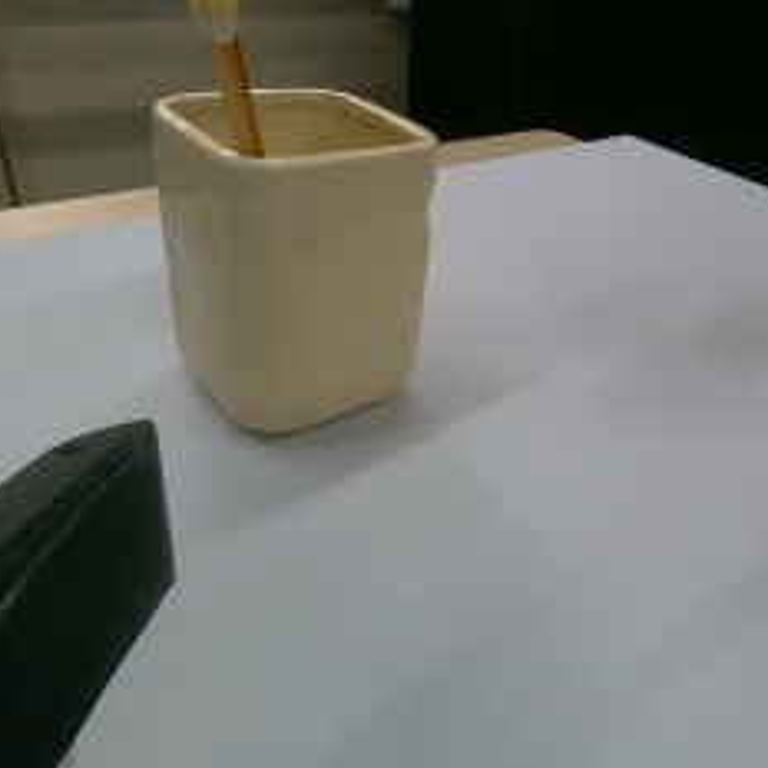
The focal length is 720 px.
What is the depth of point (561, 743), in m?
0.19
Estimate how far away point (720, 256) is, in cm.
47.6
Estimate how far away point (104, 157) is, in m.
1.41
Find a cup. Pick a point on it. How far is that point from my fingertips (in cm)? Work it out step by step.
Where the fingertips would meet: at (499, 444), depth ~ 11.4 cm
Cup: at (296, 249), depth ~ 23.0 cm
Forward = object depth - fingertip depth = 23.0 - 11.4 = 11.6 cm
Right of the fingertips ~ -5.5 cm
Down from the fingertips ~ -5.5 cm
Total distance = sqrt(forward**2 + right**2 + down**2) = sqrt(11.6**2 + (-5.5)**2 + (-5.5)**2) = 14.0 cm
